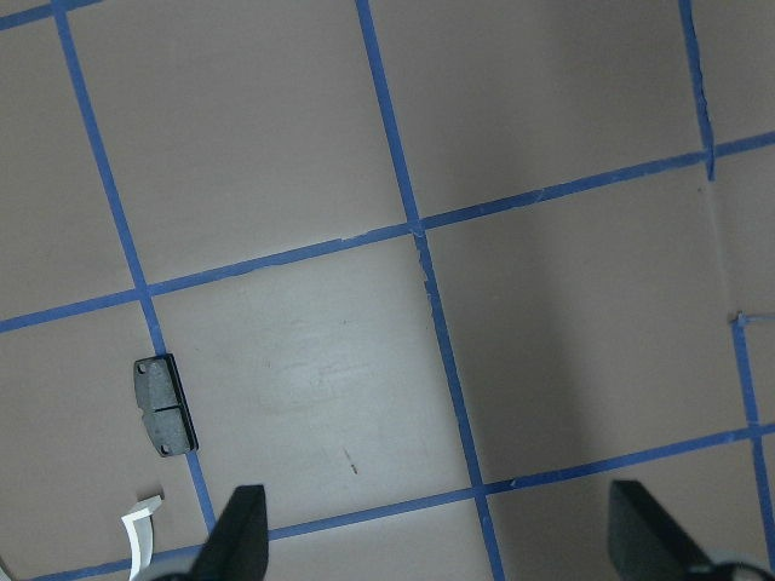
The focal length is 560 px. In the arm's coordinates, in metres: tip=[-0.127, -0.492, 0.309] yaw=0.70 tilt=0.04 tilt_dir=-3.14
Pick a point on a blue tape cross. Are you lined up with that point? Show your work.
Blue tape cross: pixel (103, 172)
Where the gripper would land: (419, 326)
Gap right in the picture ≈ -0.259 m
Gap up in the picture ≈ 0.136 m
Picture right, in the arm's axes = (cos(yaw), sin(yaw)) = (cos(0.70), sin(0.70)) = (0.765, 0.644)
Picture up, in the arm's axes = (-sin(yaw), cos(yaw)) = (-0.644, 0.765)
Move = gap right * picture right + gap up * picture up = -0.259 * (0.765, 0.644) + 0.136 * (-0.644, 0.765) = (-0.286, -0.063) m
New position = tip + move = (-0.127, -0.492) + (-0.286, -0.063) = (-0.413, -0.555) m
Length of the move = sqrt((-0.286)^2 + (-0.063)^2) = 0.293 m
Lined up (within 0.02 m)? 0.293 >= 0.02, so no
